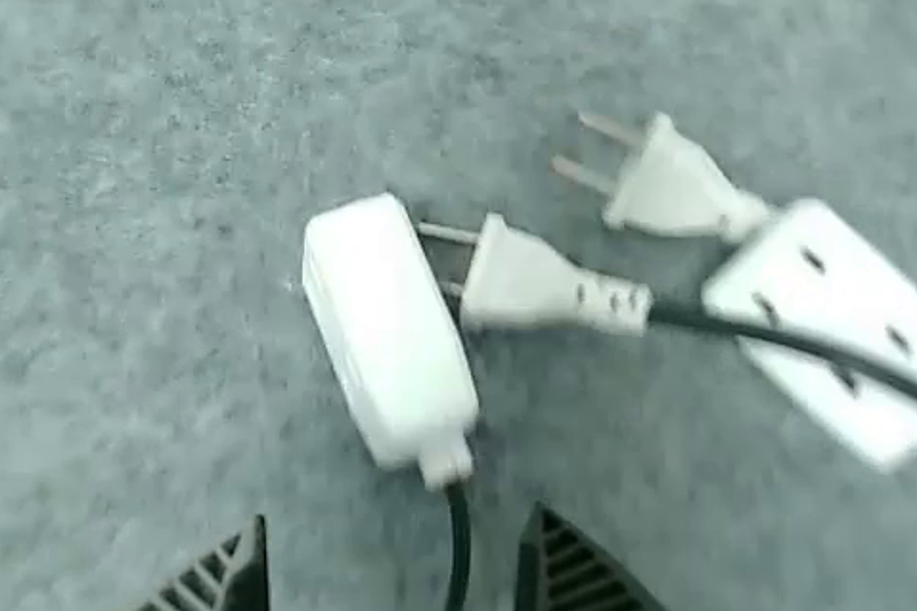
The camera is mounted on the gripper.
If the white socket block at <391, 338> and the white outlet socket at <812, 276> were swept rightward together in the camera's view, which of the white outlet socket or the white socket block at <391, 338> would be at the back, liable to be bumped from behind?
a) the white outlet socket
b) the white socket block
b
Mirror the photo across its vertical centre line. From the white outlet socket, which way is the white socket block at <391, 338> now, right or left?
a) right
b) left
a
